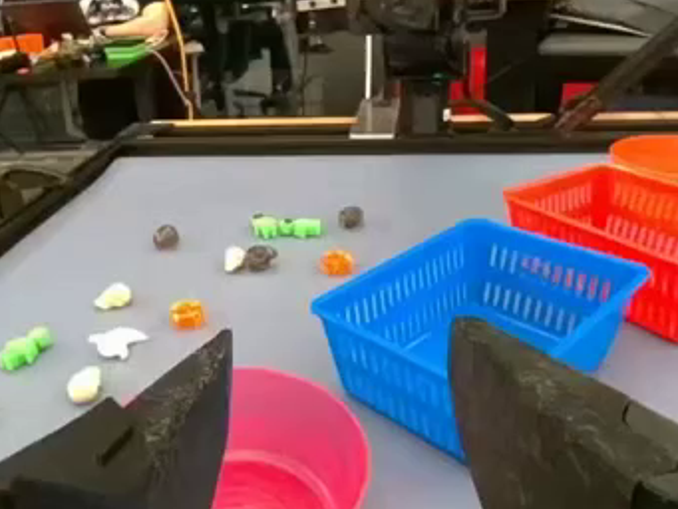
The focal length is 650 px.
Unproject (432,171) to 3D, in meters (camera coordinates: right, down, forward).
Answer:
(0.094, -0.085, 0.678)

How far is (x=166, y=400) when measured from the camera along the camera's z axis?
75 millimetres

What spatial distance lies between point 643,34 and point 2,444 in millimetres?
1022

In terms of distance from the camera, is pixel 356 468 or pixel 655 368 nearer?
pixel 356 468

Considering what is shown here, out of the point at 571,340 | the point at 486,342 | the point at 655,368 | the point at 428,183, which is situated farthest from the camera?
the point at 428,183

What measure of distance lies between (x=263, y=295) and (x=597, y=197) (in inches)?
10.64

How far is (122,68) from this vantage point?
2018 mm

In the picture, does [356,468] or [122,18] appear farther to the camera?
[122,18]

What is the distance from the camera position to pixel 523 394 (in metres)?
0.082

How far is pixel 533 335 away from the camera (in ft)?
1.326

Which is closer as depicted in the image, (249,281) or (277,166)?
(249,281)

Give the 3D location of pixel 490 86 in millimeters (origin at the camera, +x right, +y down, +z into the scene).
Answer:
(244, -276, 1080)

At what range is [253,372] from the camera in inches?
11.93

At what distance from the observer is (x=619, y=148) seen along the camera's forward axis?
60.2 centimetres

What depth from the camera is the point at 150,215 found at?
594mm

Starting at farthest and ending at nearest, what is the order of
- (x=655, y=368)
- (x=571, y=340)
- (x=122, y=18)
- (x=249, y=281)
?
1. (x=122, y=18)
2. (x=249, y=281)
3. (x=655, y=368)
4. (x=571, y=340)

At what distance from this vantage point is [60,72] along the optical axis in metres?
1.942

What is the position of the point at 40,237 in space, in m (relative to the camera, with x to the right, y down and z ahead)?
(-0.269, -0.015, 0.554)

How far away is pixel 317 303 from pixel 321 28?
0.330 metres

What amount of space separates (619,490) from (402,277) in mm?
319

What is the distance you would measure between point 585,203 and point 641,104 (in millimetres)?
510

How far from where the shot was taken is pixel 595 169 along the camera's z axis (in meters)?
0.514

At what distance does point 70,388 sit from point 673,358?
1.118 feet
